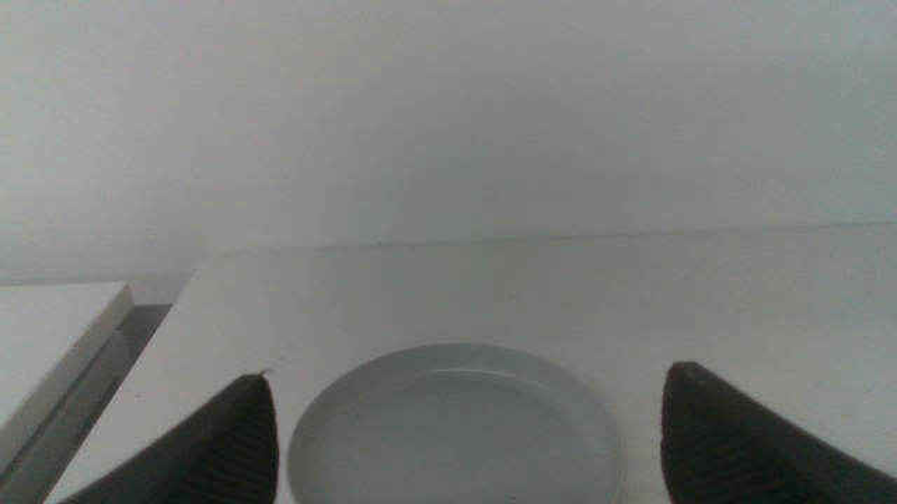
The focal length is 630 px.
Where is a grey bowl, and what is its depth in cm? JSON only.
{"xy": [454, 441], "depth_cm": 39.2}
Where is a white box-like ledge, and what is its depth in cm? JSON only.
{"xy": [58, 336], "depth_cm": 51.8}
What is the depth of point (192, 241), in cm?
64.7
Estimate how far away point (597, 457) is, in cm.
37.5
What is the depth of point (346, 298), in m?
0.56
